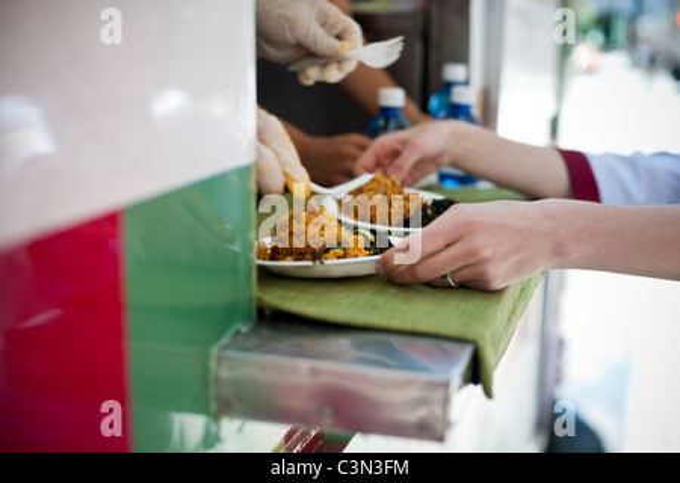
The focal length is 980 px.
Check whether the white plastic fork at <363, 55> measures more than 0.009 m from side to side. yep
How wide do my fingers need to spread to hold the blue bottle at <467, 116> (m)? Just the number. 0.06
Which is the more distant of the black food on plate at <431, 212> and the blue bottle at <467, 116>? blue bottle
